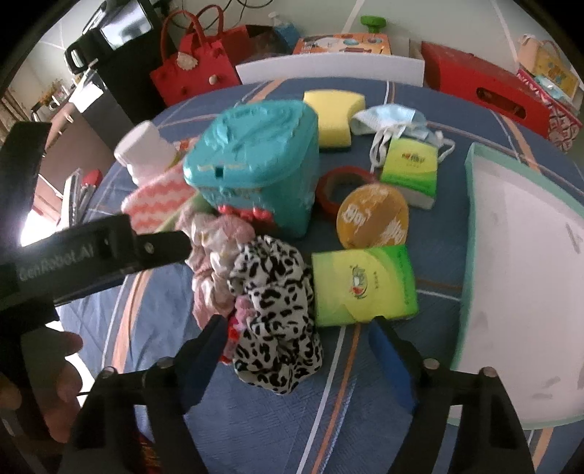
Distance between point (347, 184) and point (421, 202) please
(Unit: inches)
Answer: I'd say 2.6 in.
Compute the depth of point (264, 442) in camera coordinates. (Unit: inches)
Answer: The depth is 4.5 in.
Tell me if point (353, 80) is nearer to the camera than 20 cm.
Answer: no
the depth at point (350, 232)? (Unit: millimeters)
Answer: It's about 145 mm away.
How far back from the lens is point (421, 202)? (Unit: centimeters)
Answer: Looks like 15.7 cm.
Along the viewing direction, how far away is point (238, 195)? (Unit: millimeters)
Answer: I'd estimate 127 mm.
